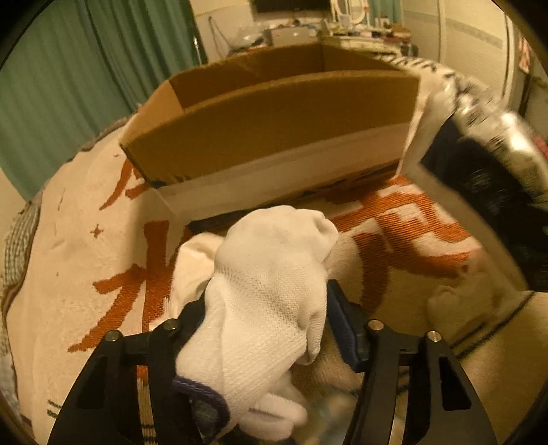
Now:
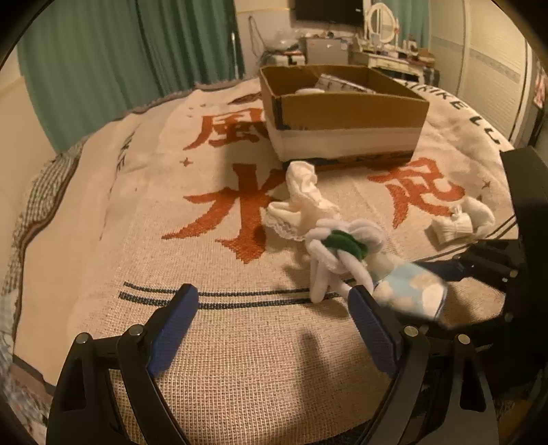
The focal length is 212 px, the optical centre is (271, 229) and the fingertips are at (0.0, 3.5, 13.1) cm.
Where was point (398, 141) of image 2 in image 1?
[368, 152]
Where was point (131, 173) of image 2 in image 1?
[55, 249]
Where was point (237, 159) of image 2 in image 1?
[151, 215]
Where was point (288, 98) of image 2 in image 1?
[139, 141]
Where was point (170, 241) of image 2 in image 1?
[74, 355]
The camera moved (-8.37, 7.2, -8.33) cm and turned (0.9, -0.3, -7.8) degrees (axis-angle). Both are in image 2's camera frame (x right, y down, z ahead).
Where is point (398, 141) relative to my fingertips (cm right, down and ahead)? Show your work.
Match in image 1: (368, 152)
Lens distortion: too large to triangulate
Depth ≈ 23.1 cm
Right of the camera ≈ 17.1 cm
Down from the camera ≈ -12.0 cm
Offset = (right, down, depth) − fingertips = (17.1, -12.0, 23.1) − (0.0, 3.5, 13.1) = (17.1, -15.5, 10.0) cm
Is that point where the fingertips would close? no
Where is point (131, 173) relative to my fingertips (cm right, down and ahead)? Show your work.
Match in image 1: (55, 249)
Lens distortion: too large to triangulate
Depth ≈ 25.4 cm
Right of the camera ≈ -20.7 cm
Down from the camera ≈ -8.3 cm
Offset = (right, down, depth) − fingertips = (-20.7, -8.3, 25.4) − (0.0, 3.5, 13.1) = (-20.7, -11.8, 12.3) cm
Is that point where the fingertips would close? no
